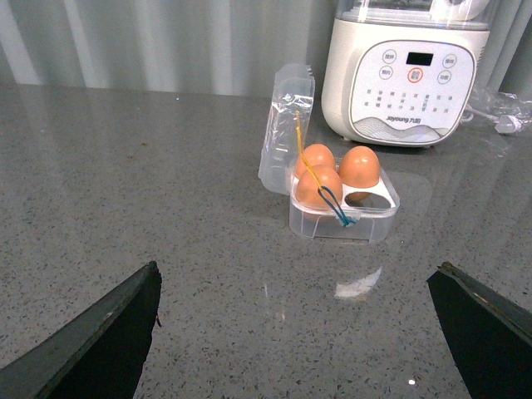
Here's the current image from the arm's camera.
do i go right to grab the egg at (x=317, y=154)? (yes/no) yes
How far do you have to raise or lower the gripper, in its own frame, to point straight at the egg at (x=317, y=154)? down 5.3 centimetres
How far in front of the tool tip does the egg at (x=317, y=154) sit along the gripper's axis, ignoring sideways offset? 23.5 centimetres
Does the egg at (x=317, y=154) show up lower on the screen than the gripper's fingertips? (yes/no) no
